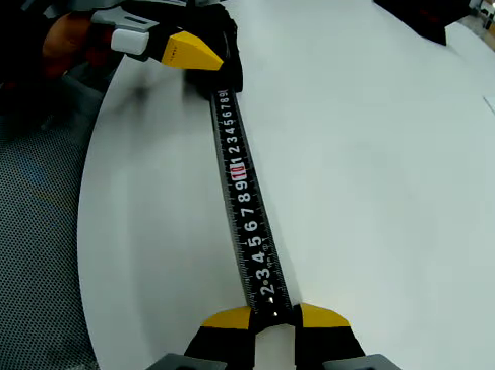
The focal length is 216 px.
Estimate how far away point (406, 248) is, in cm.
13.0
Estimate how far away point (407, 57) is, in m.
0.199
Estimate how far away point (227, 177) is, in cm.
13.1
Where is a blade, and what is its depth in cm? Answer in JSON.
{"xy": [244, 205], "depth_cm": 12.5}
